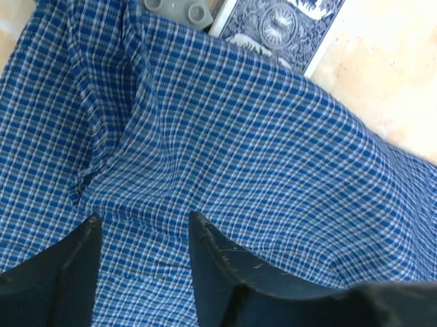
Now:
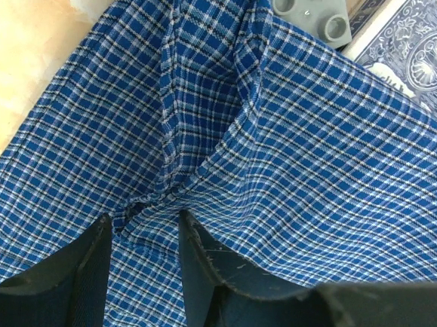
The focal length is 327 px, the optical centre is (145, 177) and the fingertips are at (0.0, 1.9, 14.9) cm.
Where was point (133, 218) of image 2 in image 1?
[85, 190]
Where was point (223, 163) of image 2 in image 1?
[141, 125]
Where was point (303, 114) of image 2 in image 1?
[188, 81]
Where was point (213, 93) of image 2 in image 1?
[118, 77]
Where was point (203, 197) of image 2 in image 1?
[137, 160]
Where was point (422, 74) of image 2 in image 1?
[272, 37]
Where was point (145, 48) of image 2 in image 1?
[60, 51]
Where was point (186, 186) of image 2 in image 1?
[119, 149]
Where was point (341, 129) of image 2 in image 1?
[218, 87]
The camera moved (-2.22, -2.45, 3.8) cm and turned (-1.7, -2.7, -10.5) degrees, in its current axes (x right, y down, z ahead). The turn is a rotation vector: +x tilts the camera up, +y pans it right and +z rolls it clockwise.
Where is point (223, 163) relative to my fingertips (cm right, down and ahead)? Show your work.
In image 1: (141, 125)
Lens distortion: small
Corrected for the turn = (141, 125) rotated by (1.7, 2.7, 10.5) degrees = (167, 117)
Parallax in x = 167 − 223 = -56 px
Pixels from centre = 167 − 145 = 22 px
Depth = (focal length × move right − pixels from centre × move ahead) ÷ parallax = (327 × (-2.22) − 22 × 3.8) ÷ (-56) = (-725.94 − 83.6) ÷ (-56) = -809.54 ÷ (-56) = 14.5 cm
Right of the camera = (x − centre x) × depth ÷ focal length = (223 − 145) × 14.5 ÷ 327 = 3.5 cm
Down from the camera = (y − centre y) × depth ÷ focal length = (163 − 177) × 14.5 ÷ 327 = -0.6 cm
Offset = (right, down, depth) − fingertips = (3.5, -0.6, 14.5) − (0.0, 1.9, 14.9) = (3.5, -2.5, -0.4) cm
Between the fingers? no
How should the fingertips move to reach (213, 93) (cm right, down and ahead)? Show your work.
In image 1: (118, 77)
Lens distortion: small
Corrected for the turn = (118, 77) rotated by (1.7, 2.7, 10.5) degrees = (153, 65)
Parallax in x = 153 − 213 = -60 px
Pixels from centre = 153 − 145 = 8 px
Depth = (focal length × move right − pixels from centre × move ahead) ÷ parallax = (327 × (-2.22) − 8 × 3.8) ÷ (-60) = (-725.94 − 30.4) ÷ (-60) = -756.34 ÷ (-60) = 12.6 cm
Right of the camera = (x − centre x) × depth ÷ focal length = (213 − 145) × 12.6 ÷ 327 = 2.6 cm
Down from the camera = (y − centre y) × depth ÷ focal length = (93 − 177) × 12.6 ÷ 327 = -3.2 cm
Offset = (right, down, depth) − fingertips = (2.6, -3.2, 12.6) − (0.0, 1.9, 14.9) = (2.6, -5.1, -2.3) cm
Between the fingers? no
